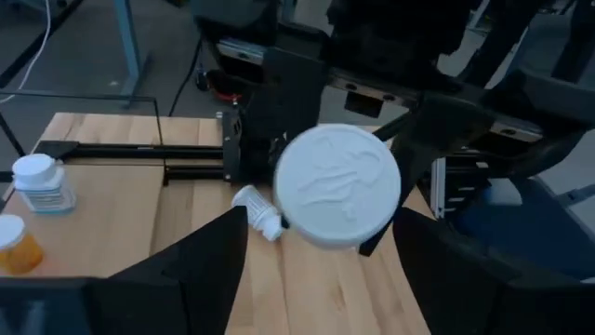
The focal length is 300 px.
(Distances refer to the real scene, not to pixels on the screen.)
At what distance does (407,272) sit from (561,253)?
4.230ft

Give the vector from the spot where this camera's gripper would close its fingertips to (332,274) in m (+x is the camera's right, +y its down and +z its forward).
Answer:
(0.043, 0.150, 0.377)

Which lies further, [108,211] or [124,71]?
[124,71]

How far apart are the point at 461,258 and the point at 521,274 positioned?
12 mm

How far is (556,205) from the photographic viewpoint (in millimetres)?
1203

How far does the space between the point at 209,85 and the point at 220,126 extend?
1.633 meters

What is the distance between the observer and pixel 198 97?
2170mm

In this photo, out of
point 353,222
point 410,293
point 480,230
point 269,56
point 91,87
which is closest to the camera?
point 353,222

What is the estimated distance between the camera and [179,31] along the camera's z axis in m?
2.799

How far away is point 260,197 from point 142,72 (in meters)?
2.198

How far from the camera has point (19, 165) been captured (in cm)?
37.2

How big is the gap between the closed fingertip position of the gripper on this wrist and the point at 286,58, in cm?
7.4

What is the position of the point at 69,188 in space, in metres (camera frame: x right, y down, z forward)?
(-0.323, 0.026, 0.418)

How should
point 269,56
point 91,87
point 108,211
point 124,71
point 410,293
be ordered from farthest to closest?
point 124,71 → point 91,87 → point 410,293 → point 108,211 → point 269,56

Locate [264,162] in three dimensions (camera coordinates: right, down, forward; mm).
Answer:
(-66, -15, 567)

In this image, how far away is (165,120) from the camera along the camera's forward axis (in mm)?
670

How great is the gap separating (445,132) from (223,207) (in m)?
0.460

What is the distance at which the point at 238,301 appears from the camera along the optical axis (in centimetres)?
43.1

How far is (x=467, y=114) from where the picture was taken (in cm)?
12.6

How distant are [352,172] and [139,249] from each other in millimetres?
410

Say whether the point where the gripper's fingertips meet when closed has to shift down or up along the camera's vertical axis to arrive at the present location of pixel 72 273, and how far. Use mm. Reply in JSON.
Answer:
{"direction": "down", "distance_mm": 109}

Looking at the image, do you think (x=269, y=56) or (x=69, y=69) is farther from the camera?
(x=69, y=69)

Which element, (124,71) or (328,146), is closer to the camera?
(328,146)

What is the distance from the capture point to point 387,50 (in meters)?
0.140

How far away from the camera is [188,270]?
0.204 ft

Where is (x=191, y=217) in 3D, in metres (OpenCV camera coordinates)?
(-0.184, 0.080, 0.511)

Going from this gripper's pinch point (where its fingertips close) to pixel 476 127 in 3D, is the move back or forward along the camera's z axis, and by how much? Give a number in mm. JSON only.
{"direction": "forward", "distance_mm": 20}
